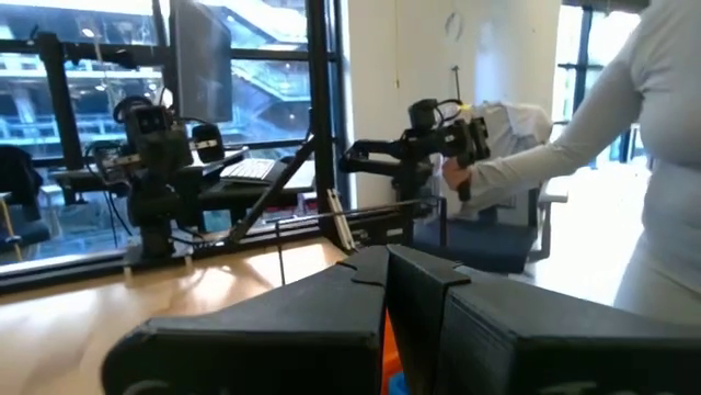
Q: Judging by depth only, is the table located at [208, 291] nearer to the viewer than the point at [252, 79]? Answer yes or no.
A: Yes.
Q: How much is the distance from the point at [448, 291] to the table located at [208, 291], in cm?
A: Approximately 60.0 cm.
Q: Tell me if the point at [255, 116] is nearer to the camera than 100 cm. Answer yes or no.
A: No.
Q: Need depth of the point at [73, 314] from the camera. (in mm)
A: Approximately 533 mm.
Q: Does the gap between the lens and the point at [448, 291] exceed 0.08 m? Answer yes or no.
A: No.
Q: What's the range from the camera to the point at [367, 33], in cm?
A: Approximately 279.9 cm.
